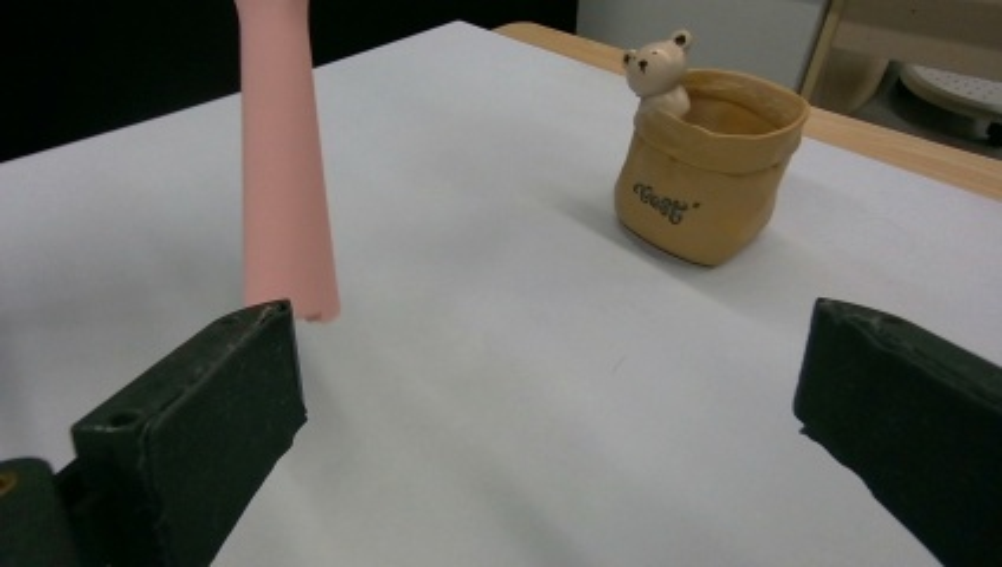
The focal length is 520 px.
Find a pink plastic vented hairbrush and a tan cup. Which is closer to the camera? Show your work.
Pink plastic vented hairbrush: pixel (287, 220), depth ≈ 15.2 cm
Tan cup: pixel (707, 159), depth ≈ 23.3 cm
Comparison: 15.2 < 23.3
Closer: pink plastic vented hairbrush
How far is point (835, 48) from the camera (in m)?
1.234
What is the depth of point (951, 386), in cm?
6.5
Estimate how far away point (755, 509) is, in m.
0.181
